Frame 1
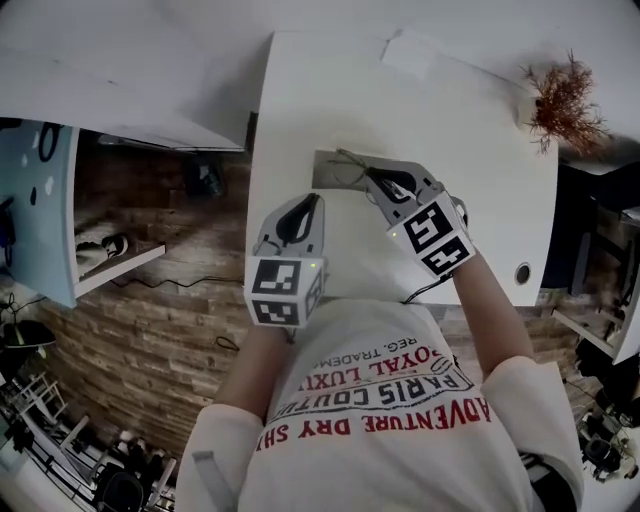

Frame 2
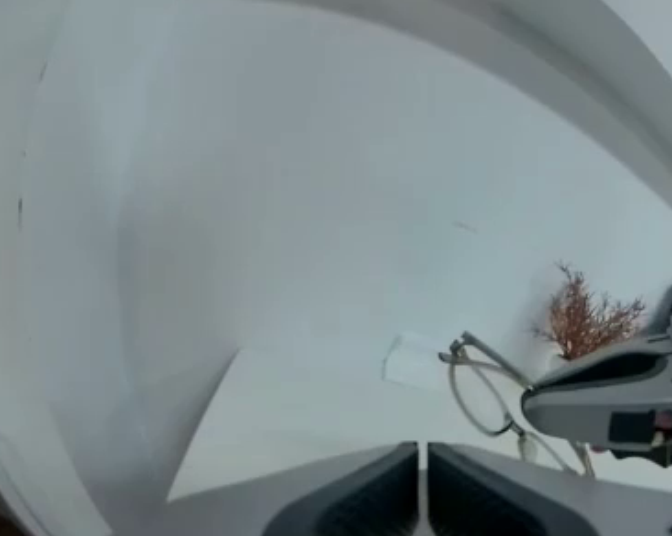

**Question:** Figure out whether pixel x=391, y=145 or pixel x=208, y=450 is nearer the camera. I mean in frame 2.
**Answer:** pixel x=208, y=450

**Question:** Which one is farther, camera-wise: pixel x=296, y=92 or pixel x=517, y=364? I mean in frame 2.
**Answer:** My answer is pixel x=517, y=364.

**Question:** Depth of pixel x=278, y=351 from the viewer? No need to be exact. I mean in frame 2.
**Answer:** The depth is 19 in.

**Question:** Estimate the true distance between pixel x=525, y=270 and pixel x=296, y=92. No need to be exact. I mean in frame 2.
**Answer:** approx 20 in

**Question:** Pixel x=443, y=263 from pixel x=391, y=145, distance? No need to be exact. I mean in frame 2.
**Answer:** Around 8 in, point to point.

